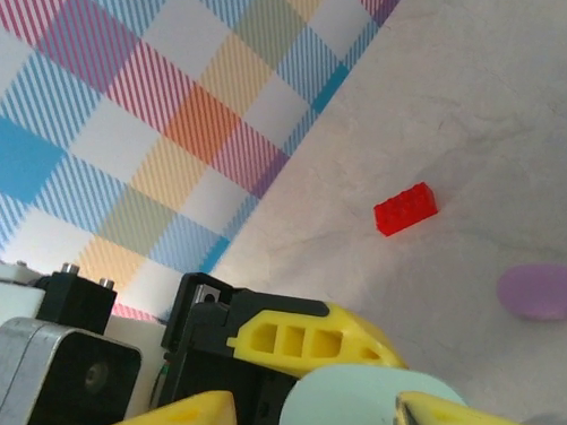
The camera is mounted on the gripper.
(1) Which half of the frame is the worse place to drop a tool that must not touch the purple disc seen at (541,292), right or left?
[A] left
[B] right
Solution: [B]
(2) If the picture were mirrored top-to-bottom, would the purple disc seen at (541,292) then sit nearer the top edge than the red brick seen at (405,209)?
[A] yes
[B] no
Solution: [A]
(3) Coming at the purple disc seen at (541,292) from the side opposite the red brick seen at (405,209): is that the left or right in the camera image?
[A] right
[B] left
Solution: [A]
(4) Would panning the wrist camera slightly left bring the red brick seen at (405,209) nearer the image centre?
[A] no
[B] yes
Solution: [A]
